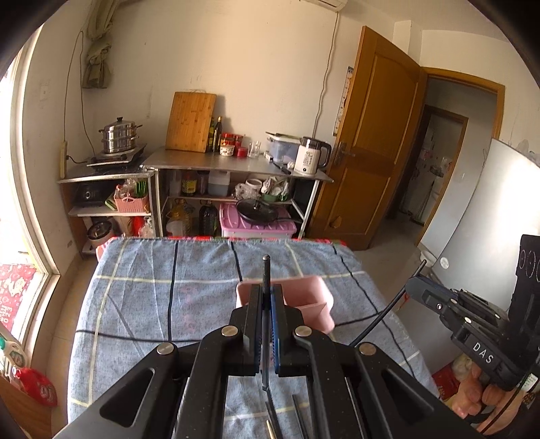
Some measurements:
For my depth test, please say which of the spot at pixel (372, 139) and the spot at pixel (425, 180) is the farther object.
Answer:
The spot at pixel (425, 180) is farther.
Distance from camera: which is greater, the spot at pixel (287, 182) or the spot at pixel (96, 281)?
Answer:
The spot at pixel (287, 182) is the more distant one.
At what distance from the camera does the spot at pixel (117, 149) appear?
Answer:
Maybe 0.95m.
